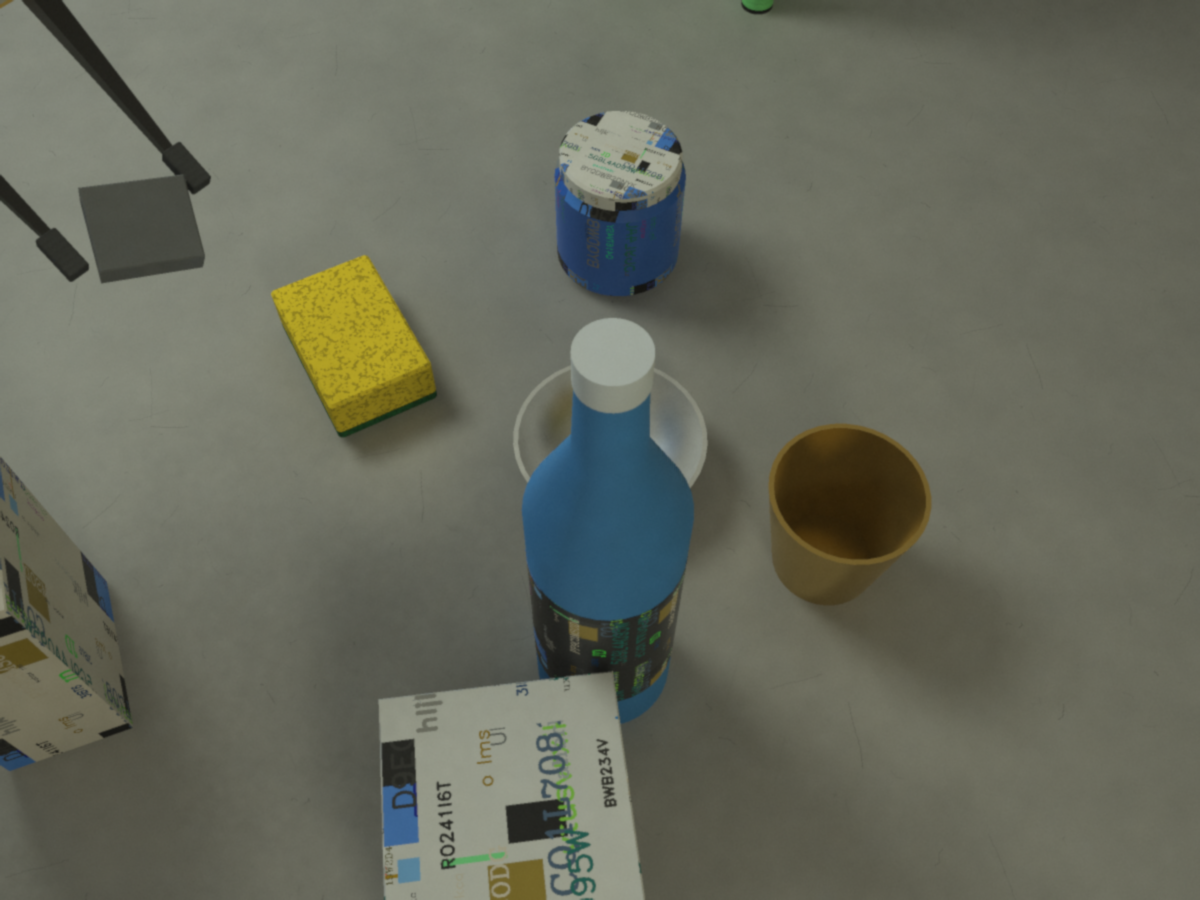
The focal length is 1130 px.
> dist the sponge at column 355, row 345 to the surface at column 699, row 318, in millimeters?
236
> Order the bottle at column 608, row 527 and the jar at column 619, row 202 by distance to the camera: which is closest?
bottle
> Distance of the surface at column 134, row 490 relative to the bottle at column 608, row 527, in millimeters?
391
